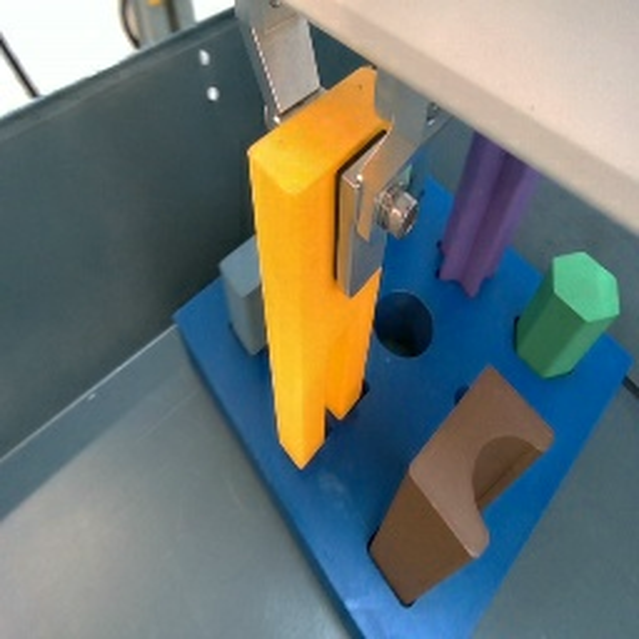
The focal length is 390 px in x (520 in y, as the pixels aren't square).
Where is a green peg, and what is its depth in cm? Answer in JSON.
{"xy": [575, 313], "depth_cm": 22.2}
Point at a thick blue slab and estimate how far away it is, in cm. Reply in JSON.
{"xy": [313, 512], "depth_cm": 22.1}
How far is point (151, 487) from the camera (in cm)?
27.4
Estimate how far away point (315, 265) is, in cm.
13.3
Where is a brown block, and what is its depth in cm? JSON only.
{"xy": [460, 490], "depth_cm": 12.7}
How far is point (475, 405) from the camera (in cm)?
14.0
